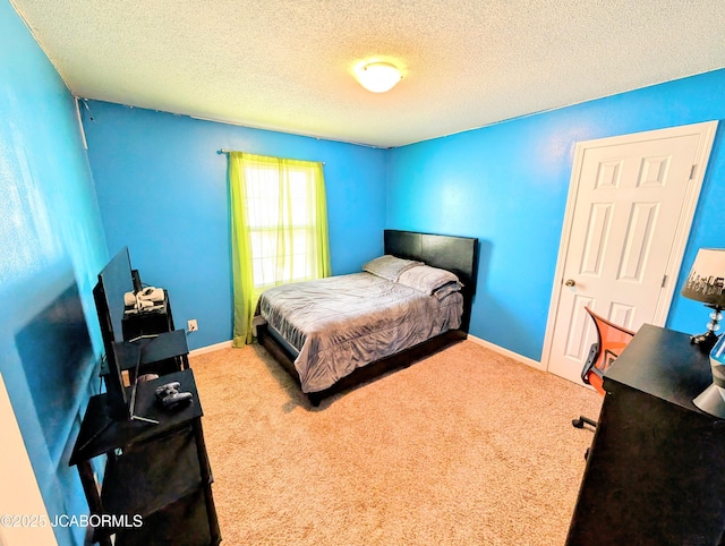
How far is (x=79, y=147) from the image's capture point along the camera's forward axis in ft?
6.87

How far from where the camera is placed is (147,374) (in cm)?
186

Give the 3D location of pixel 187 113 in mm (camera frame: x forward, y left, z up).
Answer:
(2592, 1628, 1481)

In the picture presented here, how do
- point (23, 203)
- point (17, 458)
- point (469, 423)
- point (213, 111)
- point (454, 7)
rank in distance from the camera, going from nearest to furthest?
point (17, 458), point (23, 203), point (454, 7), point (469, 423), point (213, 111)

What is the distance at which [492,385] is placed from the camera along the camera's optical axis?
2.46m

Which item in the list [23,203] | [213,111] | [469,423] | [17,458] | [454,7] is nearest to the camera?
[17,458]

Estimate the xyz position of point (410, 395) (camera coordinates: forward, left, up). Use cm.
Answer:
(231, -40, -102)

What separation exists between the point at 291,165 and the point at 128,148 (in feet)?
4.82

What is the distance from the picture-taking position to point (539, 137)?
2537mm

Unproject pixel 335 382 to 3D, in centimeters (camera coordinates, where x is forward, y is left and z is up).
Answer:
(224, 21, -88)

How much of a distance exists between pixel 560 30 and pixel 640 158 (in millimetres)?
1292

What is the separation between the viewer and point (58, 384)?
1.03 metres

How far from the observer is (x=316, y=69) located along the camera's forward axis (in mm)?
1754

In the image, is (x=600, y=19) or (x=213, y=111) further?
(x=213, y=111)

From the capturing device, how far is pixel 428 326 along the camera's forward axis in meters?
2.87

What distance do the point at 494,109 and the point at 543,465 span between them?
2.71 meters

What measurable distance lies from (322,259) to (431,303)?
155 cm

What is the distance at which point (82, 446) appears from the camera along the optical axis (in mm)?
947

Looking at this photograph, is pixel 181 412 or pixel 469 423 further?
pixel 469 423

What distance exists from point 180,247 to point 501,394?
3.27 meters

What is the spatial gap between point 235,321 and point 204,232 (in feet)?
3.32

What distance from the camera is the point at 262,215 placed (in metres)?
3.18

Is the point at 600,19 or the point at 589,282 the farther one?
the point at 589,282
